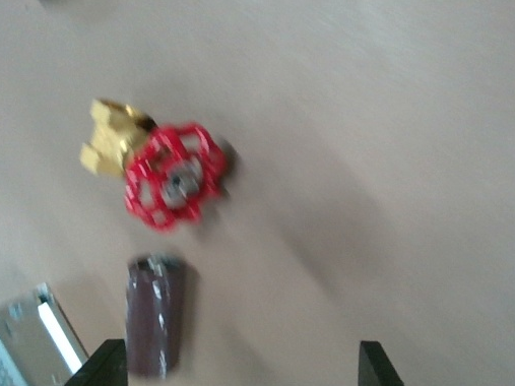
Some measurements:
Vertical direction of the red-handled brass valve from the capacitor in the frame: up
With the camera unmoved, the horizontal direction the capacitor must move in to be centred is right.
